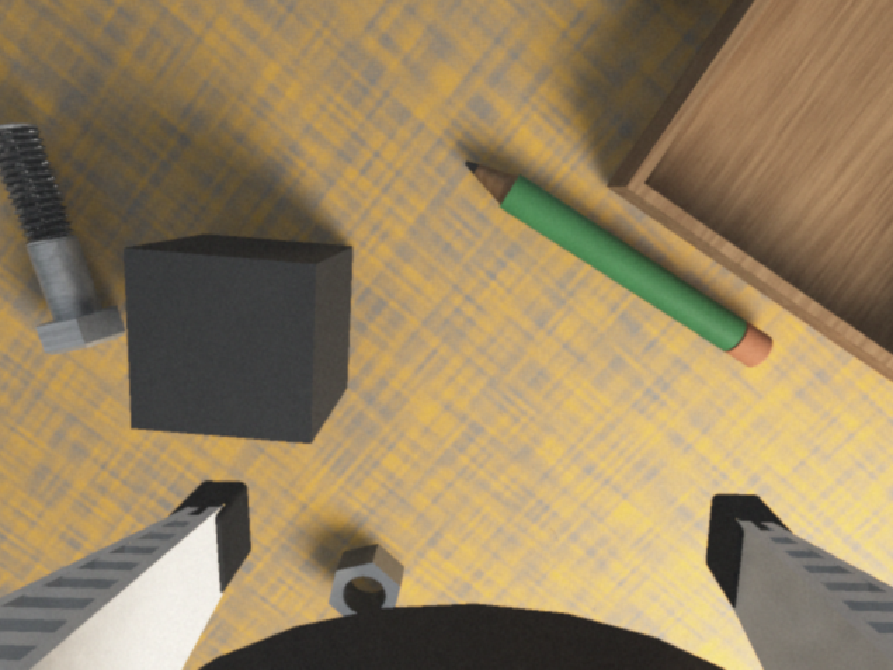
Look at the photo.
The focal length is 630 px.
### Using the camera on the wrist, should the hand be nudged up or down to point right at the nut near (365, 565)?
The gripper should go down.

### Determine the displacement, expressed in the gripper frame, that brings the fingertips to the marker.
The marker is 49 millimeters to the right, 42 millimeters up and 99 millimeters forward.

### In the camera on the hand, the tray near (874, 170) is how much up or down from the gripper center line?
Go 74 millimeters up.

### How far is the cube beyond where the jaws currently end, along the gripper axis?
That'd be 58 millimeters.

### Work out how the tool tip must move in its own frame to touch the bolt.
The move is 143 millimeters to the left, 50 millimeters up and 91 millimeters forward.

